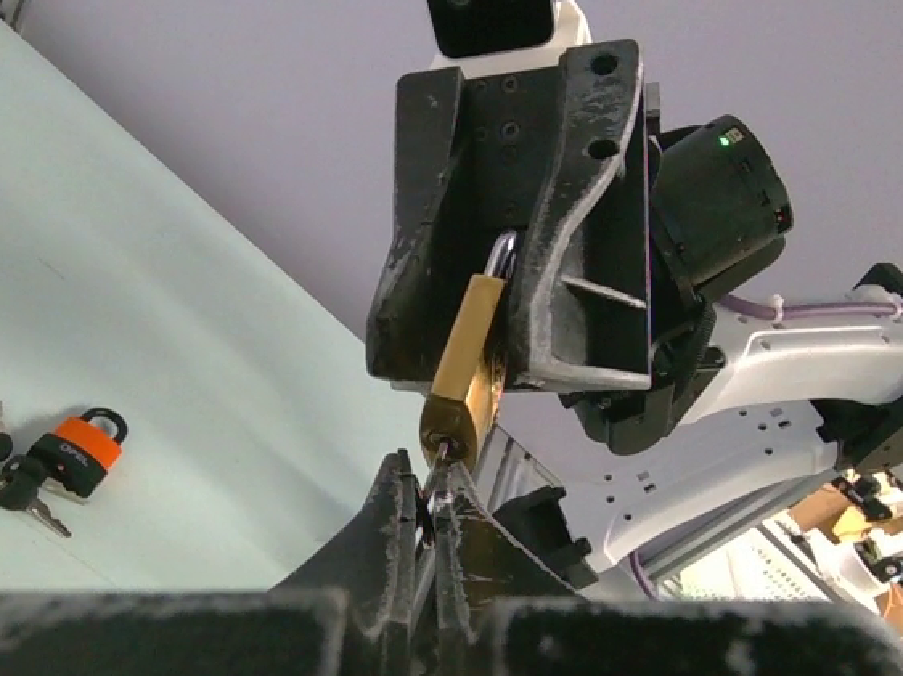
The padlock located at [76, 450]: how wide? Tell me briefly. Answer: 4.3 cm, roughly.
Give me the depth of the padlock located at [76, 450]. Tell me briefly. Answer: It's roughly 43.8 cm from the lens.
